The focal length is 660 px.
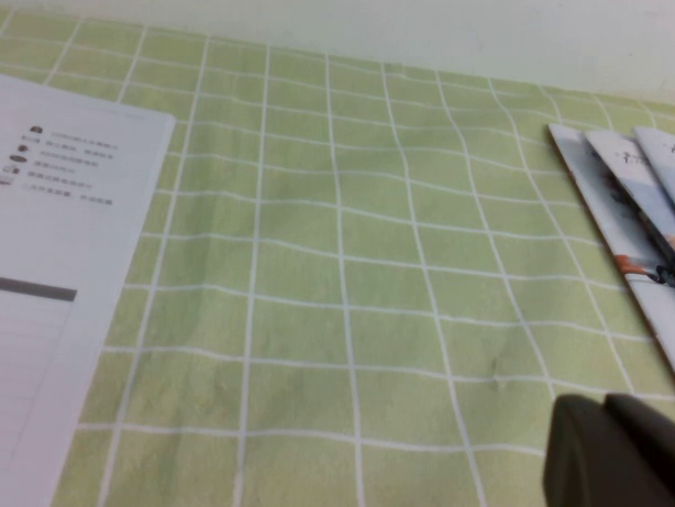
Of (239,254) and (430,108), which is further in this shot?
(430,108)

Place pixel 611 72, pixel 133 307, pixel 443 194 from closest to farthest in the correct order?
pixel 133 307
pixel 443 194
pixel 611 72

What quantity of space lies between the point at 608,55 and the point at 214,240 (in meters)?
0.46

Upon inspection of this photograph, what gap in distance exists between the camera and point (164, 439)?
0.865 ft

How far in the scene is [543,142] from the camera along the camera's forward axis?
54.5 centimetres

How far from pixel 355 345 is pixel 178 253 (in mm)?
104

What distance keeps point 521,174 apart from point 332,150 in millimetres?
144

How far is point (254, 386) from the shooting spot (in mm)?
293

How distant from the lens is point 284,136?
1.500ft

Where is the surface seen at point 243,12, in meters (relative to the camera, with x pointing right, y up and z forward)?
(-0.077, 0.196, 0.550)

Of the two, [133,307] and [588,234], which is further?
[588,234]

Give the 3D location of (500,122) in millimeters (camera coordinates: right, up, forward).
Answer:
(134, 108, 554)

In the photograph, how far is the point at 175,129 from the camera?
43.2 cm

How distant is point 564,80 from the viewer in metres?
0.65

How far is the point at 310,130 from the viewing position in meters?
0.47

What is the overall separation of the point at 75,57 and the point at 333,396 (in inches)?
12.54

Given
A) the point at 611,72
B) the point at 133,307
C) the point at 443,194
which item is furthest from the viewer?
the point at 611,72

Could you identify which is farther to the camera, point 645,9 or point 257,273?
point 645,9

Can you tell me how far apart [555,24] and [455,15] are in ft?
0.32

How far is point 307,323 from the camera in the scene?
0.33 meters

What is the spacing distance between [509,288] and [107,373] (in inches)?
8.96

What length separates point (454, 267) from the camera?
39.3 centimetres

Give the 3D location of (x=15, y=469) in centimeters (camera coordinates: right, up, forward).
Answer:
(-11.7, -7.8, 24.2)
